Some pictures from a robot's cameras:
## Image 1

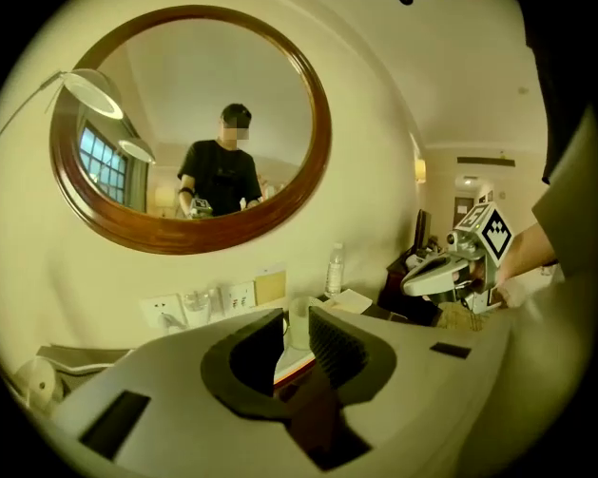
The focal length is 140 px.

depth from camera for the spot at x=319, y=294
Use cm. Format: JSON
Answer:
{"estimate_cm": 56.0}
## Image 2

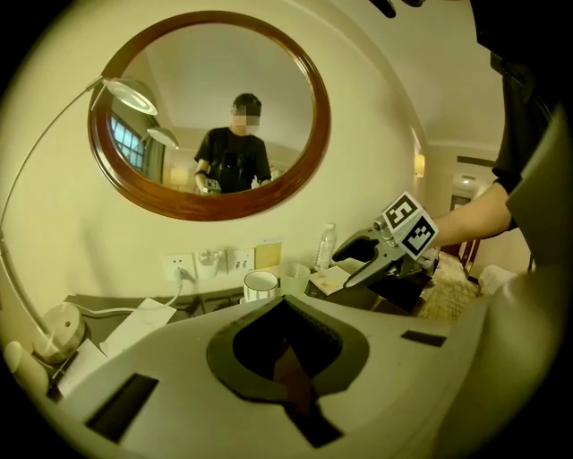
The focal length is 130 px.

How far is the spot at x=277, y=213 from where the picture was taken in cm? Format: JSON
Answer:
{"estimate_cm": 46.0}
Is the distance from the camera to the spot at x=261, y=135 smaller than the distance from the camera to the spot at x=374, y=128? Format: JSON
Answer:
{"estimate": true}
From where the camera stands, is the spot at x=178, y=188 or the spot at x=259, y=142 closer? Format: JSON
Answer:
{"estimate": "spot at x=178, y=188"}
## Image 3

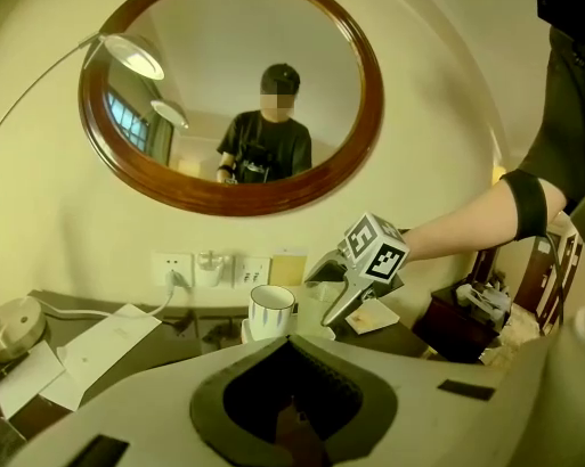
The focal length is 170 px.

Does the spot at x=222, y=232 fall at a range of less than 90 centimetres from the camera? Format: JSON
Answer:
{"estimate": true}
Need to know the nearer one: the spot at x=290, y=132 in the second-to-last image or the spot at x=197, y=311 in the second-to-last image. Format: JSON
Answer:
{"estimate": "spot at x=197, y=311 in the second-to-last image"}
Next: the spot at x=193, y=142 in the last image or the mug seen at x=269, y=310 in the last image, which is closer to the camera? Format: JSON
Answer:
{"estimate": "mug seen at x=269, y=310 in the last image"}
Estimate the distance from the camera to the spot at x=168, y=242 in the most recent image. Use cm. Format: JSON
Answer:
{"estimate_cm": 33.5}
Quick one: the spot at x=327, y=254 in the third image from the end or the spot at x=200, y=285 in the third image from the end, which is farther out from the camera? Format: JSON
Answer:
{"estimate": "spot at x=327, y=254 in the third image from the end"}
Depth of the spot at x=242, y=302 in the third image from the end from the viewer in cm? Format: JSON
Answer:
{"estimate_cm": 35.9}
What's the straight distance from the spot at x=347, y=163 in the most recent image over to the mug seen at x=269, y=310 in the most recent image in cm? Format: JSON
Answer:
{"estimate_cm": 40.0}
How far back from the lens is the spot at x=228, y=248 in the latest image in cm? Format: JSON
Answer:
{"estimate_cm": 39.3}
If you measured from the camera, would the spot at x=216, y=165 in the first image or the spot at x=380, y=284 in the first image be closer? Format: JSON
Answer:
{"estimate": "spot at x=216, y=165 in the first image"}
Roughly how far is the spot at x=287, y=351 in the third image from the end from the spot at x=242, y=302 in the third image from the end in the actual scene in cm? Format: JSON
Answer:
{"estimate_cm": 17.2}
